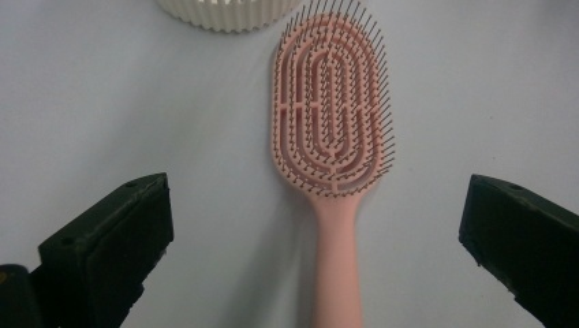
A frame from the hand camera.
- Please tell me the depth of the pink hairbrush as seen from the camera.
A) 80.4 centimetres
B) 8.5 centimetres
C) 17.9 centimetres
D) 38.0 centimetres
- C
